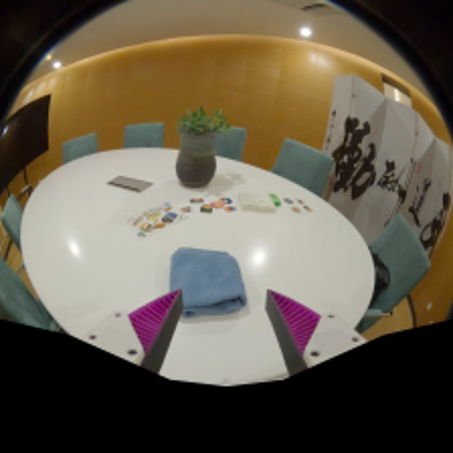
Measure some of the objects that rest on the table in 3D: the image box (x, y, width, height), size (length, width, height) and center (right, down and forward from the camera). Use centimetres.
- folded blue cloth: [170, 247, 77, 71]; [17.3, 16.9, 6.3]; [-5.1, 13.5, 41.8] cm

